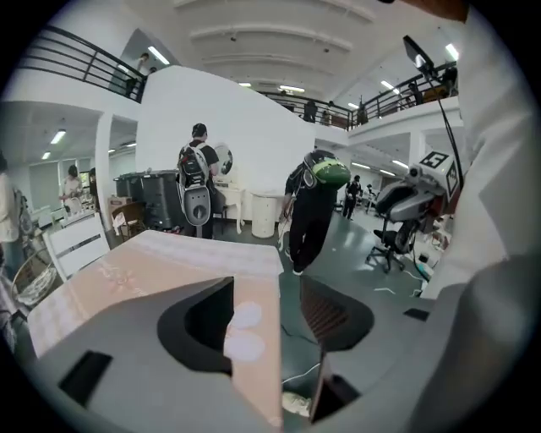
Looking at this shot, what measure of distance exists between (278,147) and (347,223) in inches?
101.75

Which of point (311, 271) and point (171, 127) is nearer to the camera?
point (311, 271)

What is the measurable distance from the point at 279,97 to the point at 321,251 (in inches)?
194.53

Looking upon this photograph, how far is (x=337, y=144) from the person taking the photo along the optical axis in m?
3.864

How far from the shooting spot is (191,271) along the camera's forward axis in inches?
13.12

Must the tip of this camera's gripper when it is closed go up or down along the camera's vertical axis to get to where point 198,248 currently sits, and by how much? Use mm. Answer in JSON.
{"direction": "down", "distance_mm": 74}

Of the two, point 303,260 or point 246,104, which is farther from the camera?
point 246,104

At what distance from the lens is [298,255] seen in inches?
55.66

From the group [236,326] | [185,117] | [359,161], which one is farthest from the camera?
[359,161]

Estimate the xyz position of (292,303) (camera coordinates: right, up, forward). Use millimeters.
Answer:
(209, -834, 1068)

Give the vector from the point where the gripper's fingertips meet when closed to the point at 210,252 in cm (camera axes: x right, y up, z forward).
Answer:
(-23.5, -8.4, 33.0)

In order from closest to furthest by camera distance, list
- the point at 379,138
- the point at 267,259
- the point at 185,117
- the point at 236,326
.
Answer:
the point at 236,326
the point at 267,259
the point at 185,117
the point at 379,138

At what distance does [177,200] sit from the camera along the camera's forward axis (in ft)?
6.207

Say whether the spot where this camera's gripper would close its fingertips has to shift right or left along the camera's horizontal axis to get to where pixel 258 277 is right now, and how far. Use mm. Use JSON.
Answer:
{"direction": "left", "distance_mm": 45}

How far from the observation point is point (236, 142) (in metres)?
2.153

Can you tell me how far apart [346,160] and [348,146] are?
3.876 ft

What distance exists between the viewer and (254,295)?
11.38 inches

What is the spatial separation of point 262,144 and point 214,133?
0.952 meters

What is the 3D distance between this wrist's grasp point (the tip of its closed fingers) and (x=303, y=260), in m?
1.405

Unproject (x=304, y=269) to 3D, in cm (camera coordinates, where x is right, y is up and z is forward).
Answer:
(41.9, -66.6, 148.7)

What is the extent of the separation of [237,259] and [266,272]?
115mm

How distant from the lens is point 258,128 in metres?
2.102

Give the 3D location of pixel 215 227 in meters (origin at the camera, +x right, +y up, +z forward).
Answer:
(-1.067, -0.234, 2.322)

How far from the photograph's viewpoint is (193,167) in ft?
3.945

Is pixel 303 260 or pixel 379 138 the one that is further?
pixel 379 138

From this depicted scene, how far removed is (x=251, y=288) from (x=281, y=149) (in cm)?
244.7

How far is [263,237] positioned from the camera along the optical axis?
2163 millimetres
